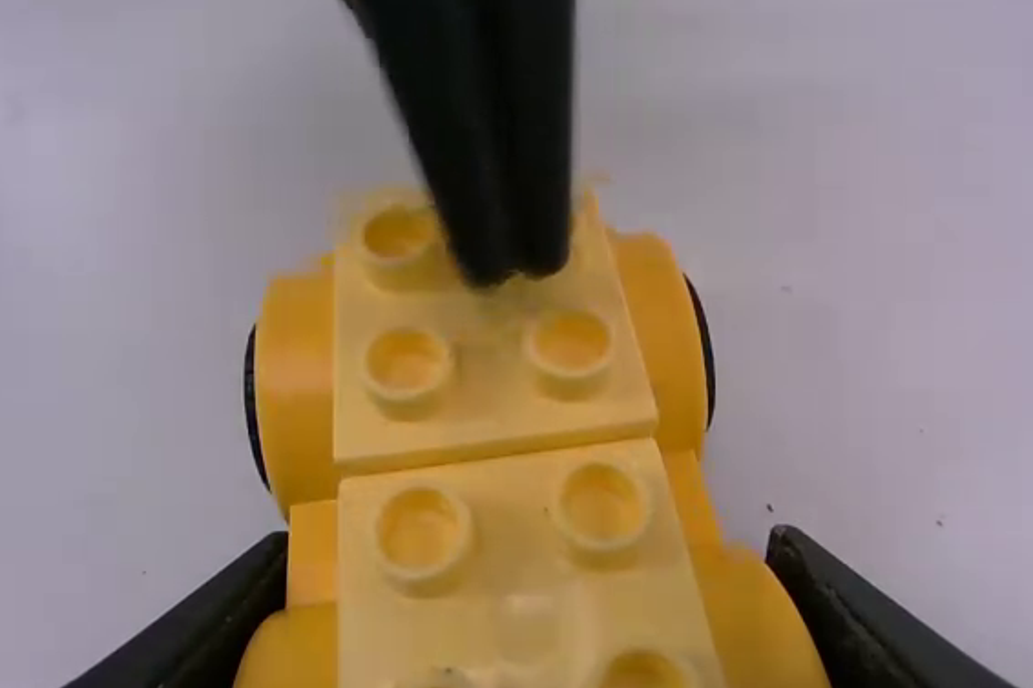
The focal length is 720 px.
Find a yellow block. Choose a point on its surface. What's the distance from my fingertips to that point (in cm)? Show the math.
Where the fingertips would meet: at (533, 571), depth ≈ 9.5 cm
Yellow block: at (519, 594), depth ≈ 6.4 cm
Forward = object depth - fingertip depth = 6.4 - 9.5 = -3.1 cm
Right of the fingertips ≈ -0.1 cm
Down from the fingertips ≈ -0.9 cm
Straight-line distance = √(forward² + right² + down²) = √((-3.1)² + (-0.1)² + (-0.9)²) = 3.2 cm
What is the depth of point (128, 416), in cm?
11.9
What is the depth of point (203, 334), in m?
0.128
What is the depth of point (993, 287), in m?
0.132
